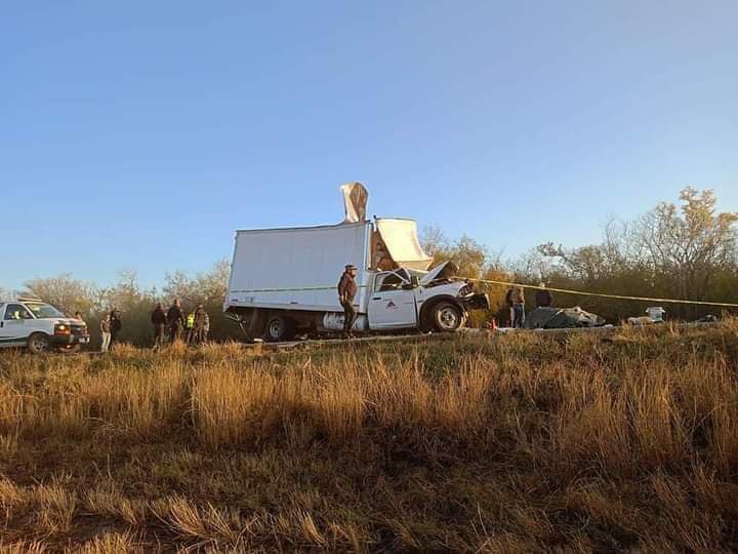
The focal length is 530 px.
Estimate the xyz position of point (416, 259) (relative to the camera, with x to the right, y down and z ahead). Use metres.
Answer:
(1.50, -0.56, 16.69)

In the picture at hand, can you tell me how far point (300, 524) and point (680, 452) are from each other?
261cm

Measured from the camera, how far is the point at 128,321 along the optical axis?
38.2m

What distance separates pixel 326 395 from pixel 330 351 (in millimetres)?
3939

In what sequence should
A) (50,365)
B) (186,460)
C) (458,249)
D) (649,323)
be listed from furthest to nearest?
(458,249)
(649,323)
(50,365)
(186,460)

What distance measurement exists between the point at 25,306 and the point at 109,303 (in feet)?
91.6

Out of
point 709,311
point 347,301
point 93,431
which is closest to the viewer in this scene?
point 93,431

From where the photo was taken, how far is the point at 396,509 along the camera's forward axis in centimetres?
346

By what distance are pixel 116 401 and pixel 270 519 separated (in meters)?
3.61

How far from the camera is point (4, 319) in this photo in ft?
56.3

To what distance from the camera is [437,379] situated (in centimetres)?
594

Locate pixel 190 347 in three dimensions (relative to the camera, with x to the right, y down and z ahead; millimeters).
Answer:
(-3991, 1567, 11836)

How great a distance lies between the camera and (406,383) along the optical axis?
515cm

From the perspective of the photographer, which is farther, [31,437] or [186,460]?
[31,437]

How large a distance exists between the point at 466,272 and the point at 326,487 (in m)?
26.9

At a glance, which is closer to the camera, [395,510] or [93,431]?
[395,510]

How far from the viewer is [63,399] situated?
639 centimetres

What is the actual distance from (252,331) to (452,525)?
596 inches

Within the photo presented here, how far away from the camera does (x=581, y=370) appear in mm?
5621

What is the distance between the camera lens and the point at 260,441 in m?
5.05

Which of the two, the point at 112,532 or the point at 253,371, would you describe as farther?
the point at 253,371

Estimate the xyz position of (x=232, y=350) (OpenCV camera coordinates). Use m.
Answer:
(-2.59, 1.38, 10.02)

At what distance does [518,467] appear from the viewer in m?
3.94
